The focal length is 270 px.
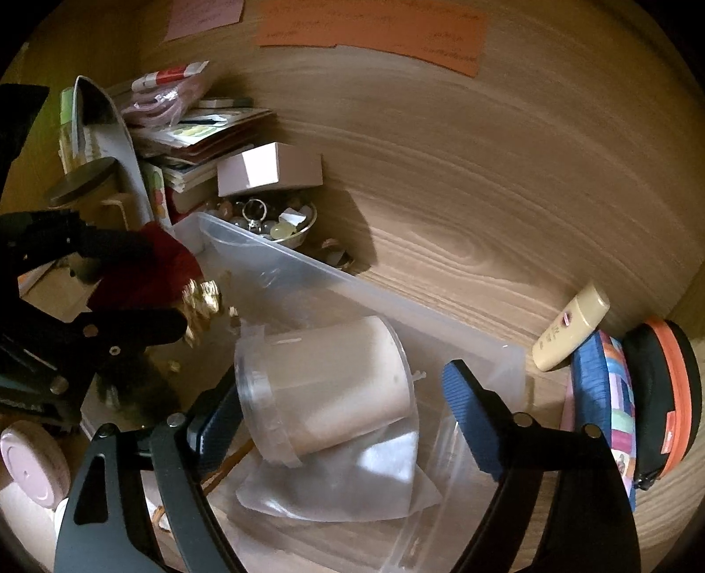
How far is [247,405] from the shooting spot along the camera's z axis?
90mm

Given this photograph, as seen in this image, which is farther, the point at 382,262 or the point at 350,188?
the point at 382,262

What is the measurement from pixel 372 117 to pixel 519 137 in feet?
0.41

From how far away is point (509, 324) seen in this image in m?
0.26

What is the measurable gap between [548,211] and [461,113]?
0.11 meters

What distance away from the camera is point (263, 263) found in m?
0.18

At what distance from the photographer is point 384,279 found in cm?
28.7

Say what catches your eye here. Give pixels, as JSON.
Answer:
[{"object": "patchwork blue pouch", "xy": [604, 397]}]

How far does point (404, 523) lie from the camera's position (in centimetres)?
11.6

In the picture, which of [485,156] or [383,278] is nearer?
[485,156]

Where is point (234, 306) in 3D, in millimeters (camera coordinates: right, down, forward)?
(-99, 16, 216)

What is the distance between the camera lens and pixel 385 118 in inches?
7.82

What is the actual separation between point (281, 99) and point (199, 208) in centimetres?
13.3

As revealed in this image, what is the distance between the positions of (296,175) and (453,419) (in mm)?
226

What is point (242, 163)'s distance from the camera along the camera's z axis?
19.6cm

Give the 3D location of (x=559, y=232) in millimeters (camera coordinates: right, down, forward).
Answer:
(182, -49, 188)

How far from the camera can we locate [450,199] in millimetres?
219
